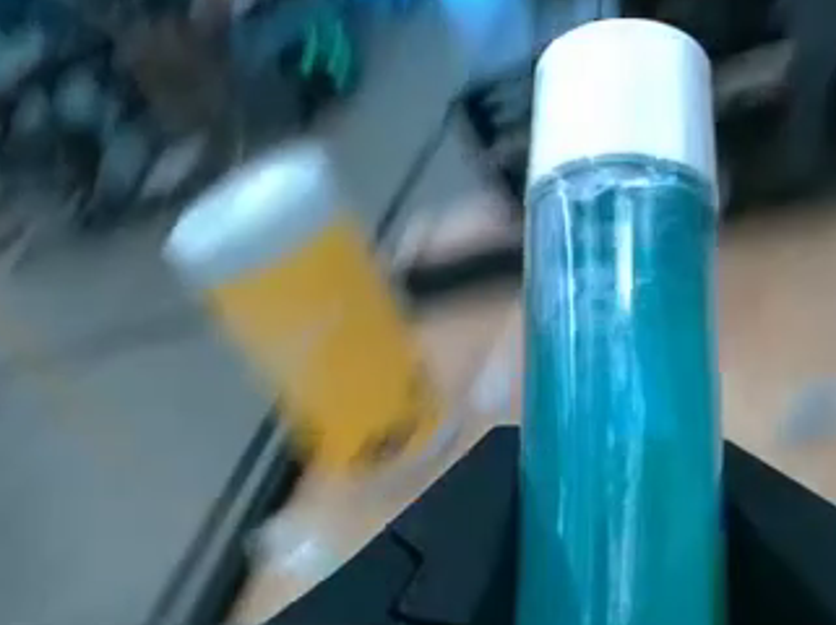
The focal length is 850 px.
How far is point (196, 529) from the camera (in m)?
2.130
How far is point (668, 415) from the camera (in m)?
0.079
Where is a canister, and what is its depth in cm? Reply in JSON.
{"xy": [298, 326], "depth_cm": 50.4}
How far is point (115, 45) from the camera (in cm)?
442.7
